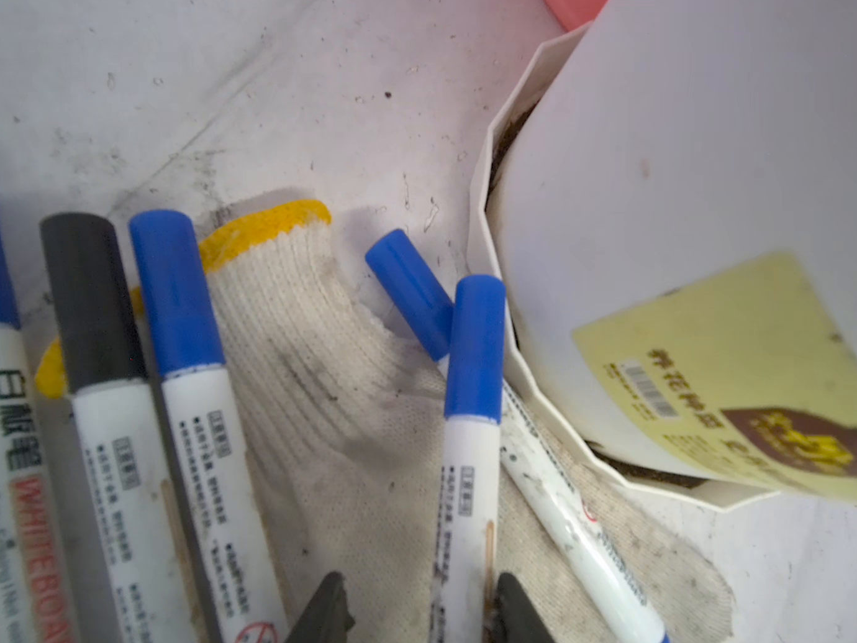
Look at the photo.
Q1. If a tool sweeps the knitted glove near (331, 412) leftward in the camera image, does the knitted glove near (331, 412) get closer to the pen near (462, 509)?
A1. No.

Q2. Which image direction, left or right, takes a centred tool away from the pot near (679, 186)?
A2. Left.

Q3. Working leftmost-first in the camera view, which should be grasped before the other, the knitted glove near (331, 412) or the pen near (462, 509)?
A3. The knitted glove.

